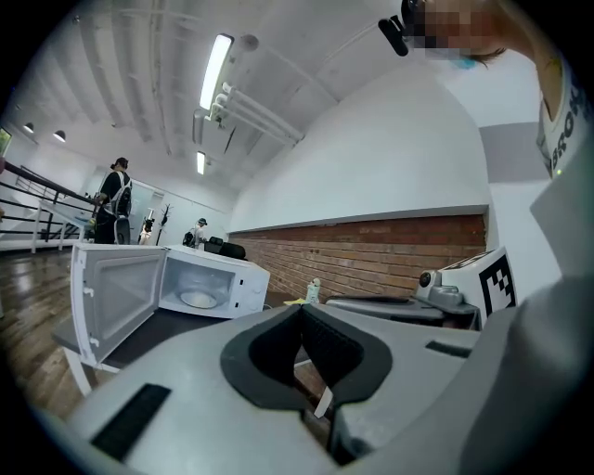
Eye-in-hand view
Prompt: Which one is deeper in the image, pixel column 293, row 263 or pixel column 234, row 224?
Response: Pixel column 234, row 224

Prompt: Estimate depth: pixel column 269, row 148.
Response: Approx. 2.64 metres

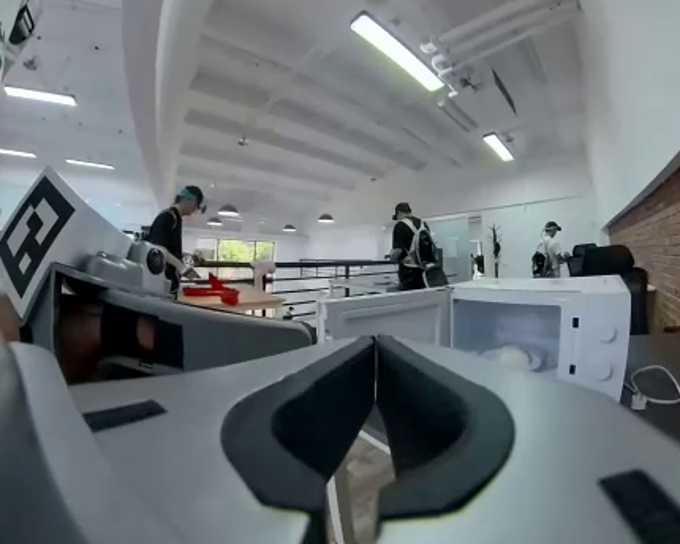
Prompt: Which one is deeper in the image, pixel column 483, row 147 or pixel column 578, row 73?
Response: Pixel column 483, row 147

Prompt: Estimate depth: pixel column 546, row 204.
Response: Approx. 3.53 metres

